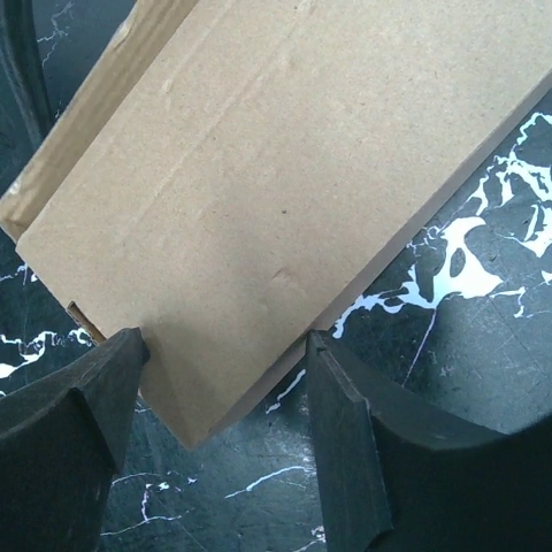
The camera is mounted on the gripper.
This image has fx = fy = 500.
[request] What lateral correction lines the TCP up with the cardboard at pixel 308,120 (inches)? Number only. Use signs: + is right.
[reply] 1.0
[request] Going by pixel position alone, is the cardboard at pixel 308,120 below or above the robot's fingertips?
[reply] above
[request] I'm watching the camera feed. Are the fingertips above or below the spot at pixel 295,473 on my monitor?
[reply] above
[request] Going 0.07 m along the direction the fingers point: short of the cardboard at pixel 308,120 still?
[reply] nope
